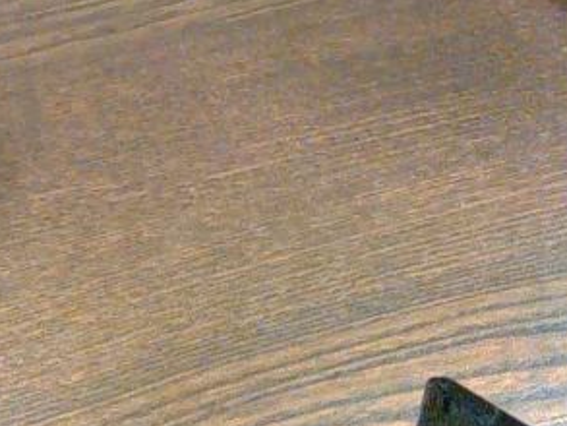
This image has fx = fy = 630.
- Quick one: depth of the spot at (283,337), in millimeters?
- about 227 millimeters
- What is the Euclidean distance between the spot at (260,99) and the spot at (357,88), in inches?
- about 1.5 inches
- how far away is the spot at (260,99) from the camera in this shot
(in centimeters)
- about 24.5 centimeters
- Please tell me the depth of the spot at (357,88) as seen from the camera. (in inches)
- about 9.9 inches
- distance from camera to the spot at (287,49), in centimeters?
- about 25.1 centimeters
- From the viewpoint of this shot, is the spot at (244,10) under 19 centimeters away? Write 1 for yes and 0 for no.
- 0
